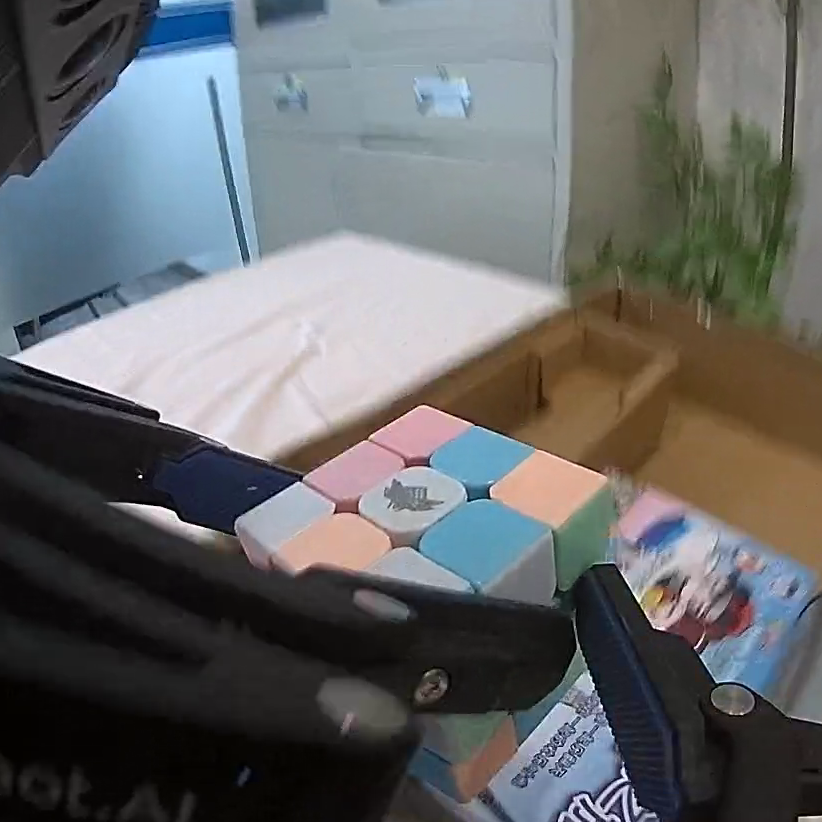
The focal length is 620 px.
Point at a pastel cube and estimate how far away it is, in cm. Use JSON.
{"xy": [492, 545], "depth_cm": 10.9}
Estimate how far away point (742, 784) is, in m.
0.06
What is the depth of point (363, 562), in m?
0.10
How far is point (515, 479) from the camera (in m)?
0.12
